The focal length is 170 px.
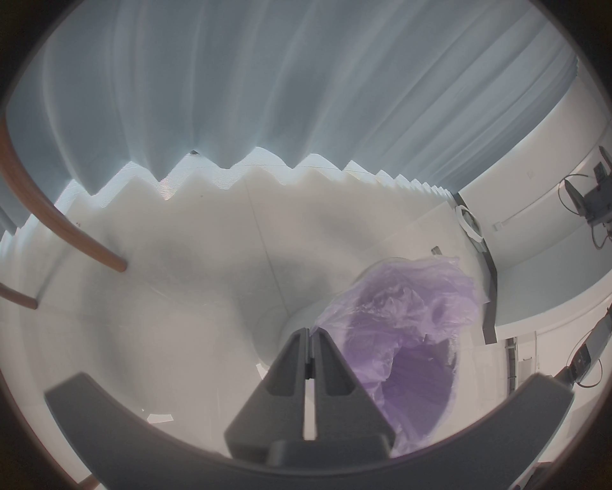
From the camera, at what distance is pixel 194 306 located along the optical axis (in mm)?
271

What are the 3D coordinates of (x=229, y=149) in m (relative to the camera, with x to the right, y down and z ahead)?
(-0.186, -0.233, 0.344)

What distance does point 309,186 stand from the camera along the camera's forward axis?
53.9cm

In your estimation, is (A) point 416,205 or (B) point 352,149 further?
(A) point 416,205

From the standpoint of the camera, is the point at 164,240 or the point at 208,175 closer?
the point at 164,240

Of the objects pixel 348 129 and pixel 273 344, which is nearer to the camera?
pixel 273 344

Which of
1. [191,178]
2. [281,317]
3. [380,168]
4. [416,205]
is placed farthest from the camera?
[416,205]

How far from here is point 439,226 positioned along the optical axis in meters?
0.910

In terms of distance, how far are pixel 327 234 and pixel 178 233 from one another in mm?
384

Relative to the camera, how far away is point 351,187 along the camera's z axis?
2.094 ft

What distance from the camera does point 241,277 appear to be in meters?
0.333

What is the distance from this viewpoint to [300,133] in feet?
1.303

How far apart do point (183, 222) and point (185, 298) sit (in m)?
0.172

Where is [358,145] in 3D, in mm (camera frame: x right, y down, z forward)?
(180, -348, 511)

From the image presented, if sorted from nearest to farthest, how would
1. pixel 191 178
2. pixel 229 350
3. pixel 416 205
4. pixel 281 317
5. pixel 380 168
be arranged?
pixel 229 350 → pixel 281 317 → pixel 191 178 → pixel 380 168 → pixel 416 205

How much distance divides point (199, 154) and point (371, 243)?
629 millimetres

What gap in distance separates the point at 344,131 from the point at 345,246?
0.385 m

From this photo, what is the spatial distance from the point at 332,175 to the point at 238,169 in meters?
0.355

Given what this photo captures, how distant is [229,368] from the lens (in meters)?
0.246

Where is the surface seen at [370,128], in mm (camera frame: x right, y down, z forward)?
(208, -381, 448)

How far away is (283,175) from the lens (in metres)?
0.515

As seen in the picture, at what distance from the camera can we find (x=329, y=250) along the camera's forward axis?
1.496 ft

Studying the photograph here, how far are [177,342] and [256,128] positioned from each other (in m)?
0.527
